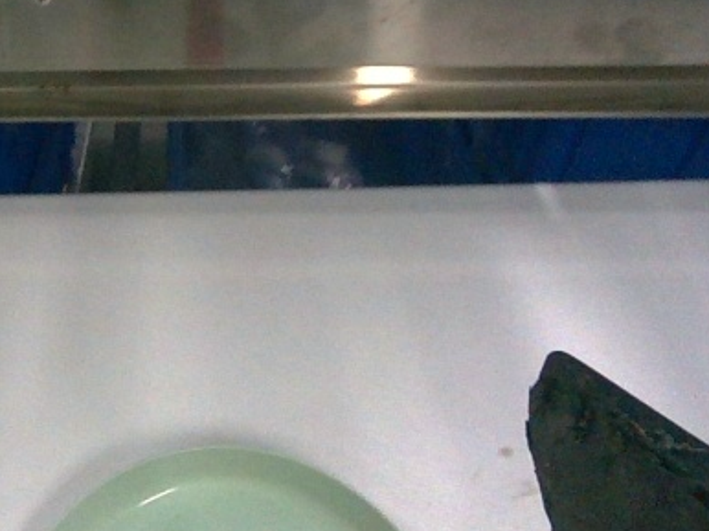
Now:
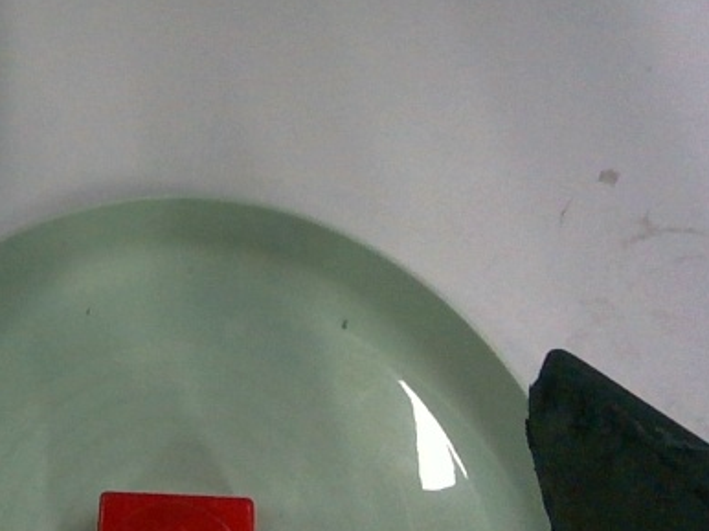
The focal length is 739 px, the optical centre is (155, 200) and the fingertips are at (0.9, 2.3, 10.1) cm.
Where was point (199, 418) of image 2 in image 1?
out of view
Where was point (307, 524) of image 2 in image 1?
out of view
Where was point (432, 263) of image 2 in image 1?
[391, 500]
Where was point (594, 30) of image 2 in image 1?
[502, 345]
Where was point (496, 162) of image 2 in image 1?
[434, 435]
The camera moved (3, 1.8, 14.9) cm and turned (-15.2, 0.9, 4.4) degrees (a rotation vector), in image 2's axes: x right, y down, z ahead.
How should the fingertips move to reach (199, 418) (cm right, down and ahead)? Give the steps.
Match in image 1: out of view, so can't triangulate
Depth by eye ~ 18.7 cm
Right of the camera = (x - centre x) * depth / focal length = (199 - 155) * 18.7 / 739 = 1.1 cm
Down from the camera = (y - centre y) * depth / focal length = (418 - 200) * 18.7 / 739 = 5.5 cm
From the fingertips = (right, down, depth) - fingertips = (1.1, 5.5, 18.7) - (0.9, 2.3, 10.1) = (0.2, 3.2, 8.6) cm
Is that point where the fingertips would close? no
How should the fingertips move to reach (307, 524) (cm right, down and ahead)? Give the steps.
Match in image 1: out of view, so can't triangulate
Depth by eye ~ 17.4 cm
Right of the camera = (x - centre x) * depth / focal length = (307 - 155) * 17.4 / 739 = 3.6 cm
Down from the camera = (y - centre y) * depth / focal length = (524 - 200) * 17.4 / 739 = 7.6 cm
From the fingertips = (right, down, depth) - fingertips = (3.6, 7.6, 17.4) - (0.9, 2.3, 10.1) = (2.7, 5.3, 7.3) cm
Is that point where the fingertips would close? no
